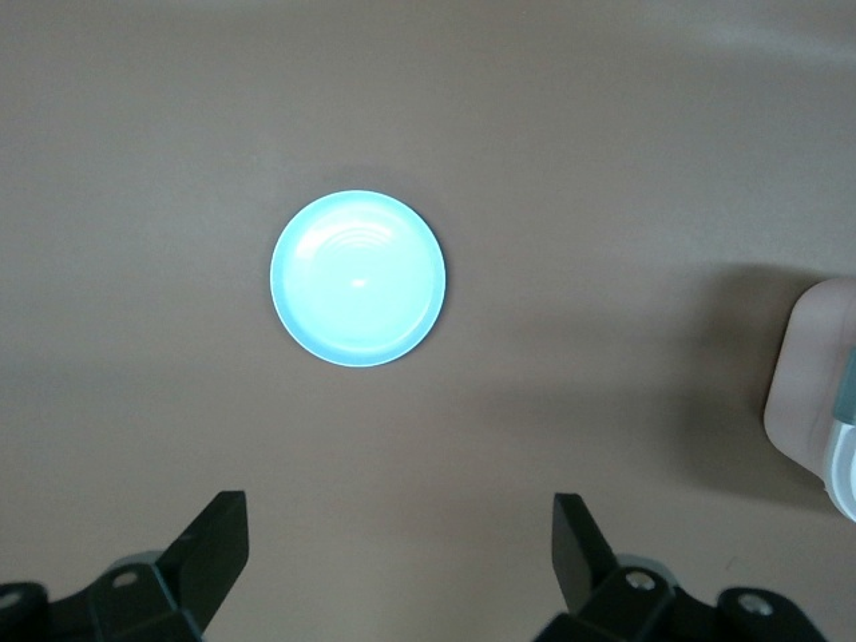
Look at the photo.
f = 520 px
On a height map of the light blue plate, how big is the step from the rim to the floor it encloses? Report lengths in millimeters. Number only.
10

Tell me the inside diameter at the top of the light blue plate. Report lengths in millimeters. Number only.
171

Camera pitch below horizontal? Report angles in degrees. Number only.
84

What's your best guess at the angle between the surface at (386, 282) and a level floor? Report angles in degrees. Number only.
2

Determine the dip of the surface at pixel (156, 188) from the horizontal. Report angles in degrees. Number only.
0

